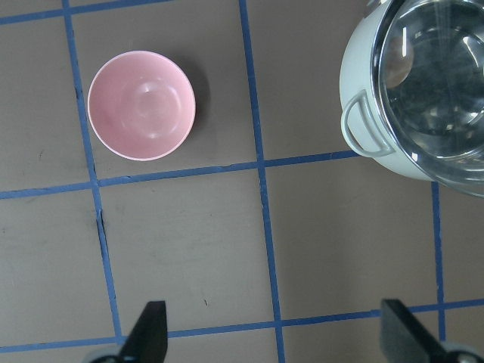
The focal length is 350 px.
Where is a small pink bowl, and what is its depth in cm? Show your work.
Position in the image: (140, 98)
Opposite edges: (141, 51), (141, 159)
Span in pixels = 159 - 51 = 108 px
Actual span ≈ 13.4 cm
Distance from the camera = focal length · actual span / span in pixels = 350 · 13.4 / 108 = 43.4 cm
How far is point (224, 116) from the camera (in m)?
0.487
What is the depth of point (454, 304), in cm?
50.8
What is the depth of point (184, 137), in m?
0.437
